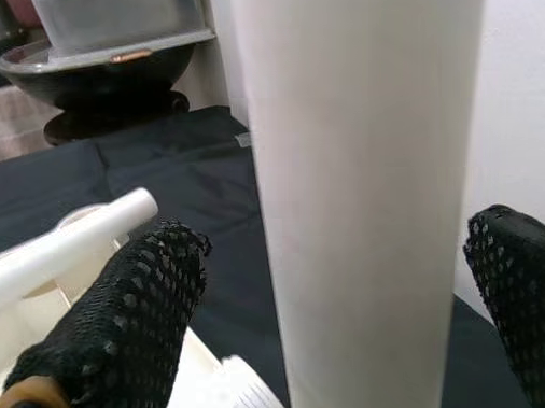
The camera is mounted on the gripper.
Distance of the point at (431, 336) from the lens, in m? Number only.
0.089

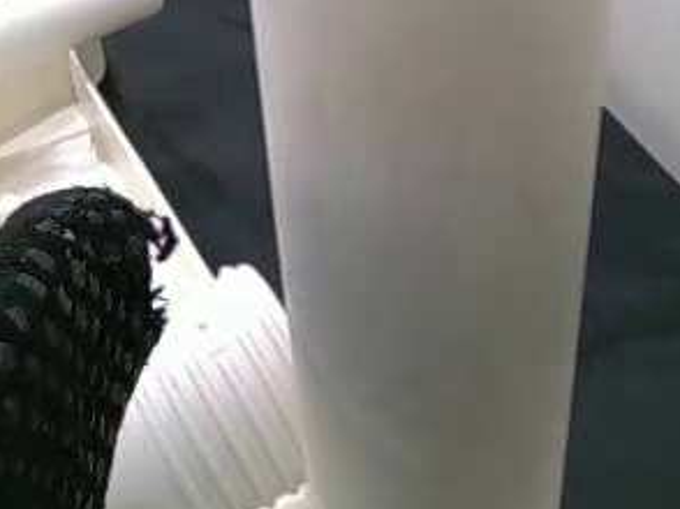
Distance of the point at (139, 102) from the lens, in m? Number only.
0.374

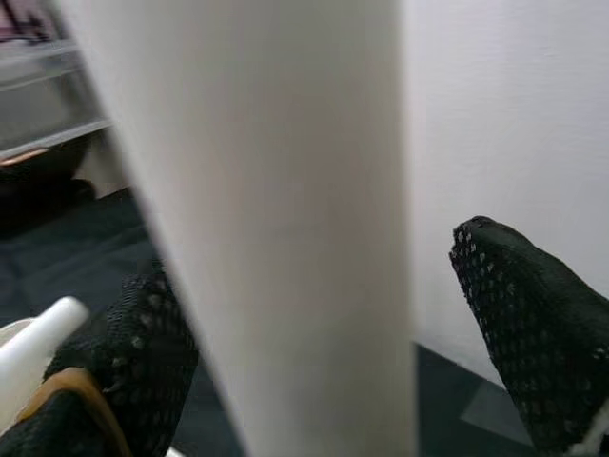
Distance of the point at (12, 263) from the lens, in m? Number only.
0.473

